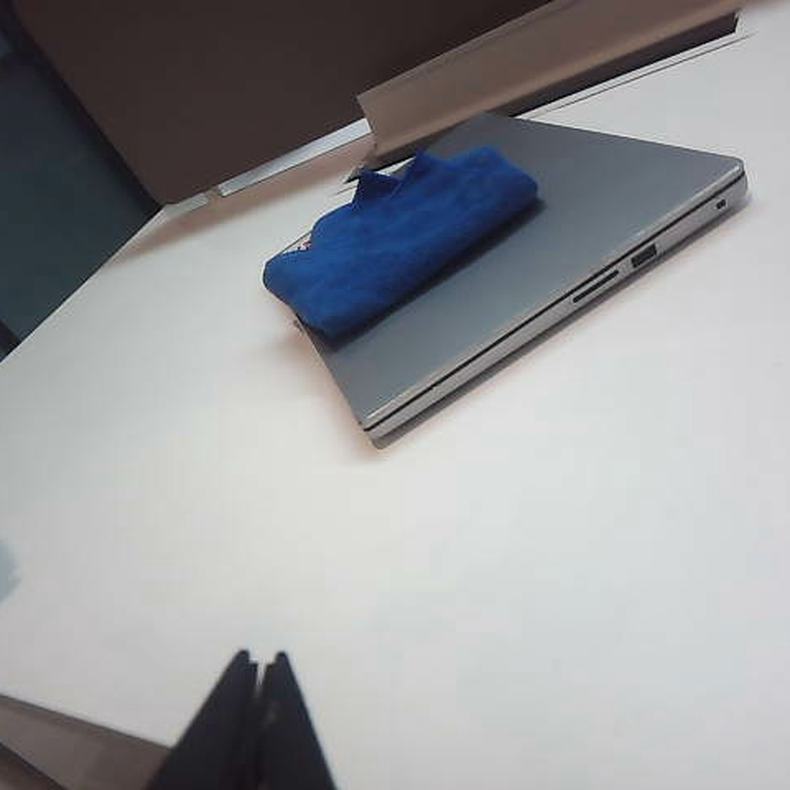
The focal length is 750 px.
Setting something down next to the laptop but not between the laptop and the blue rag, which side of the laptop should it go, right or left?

Right.

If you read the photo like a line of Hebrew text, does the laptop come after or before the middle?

Before.

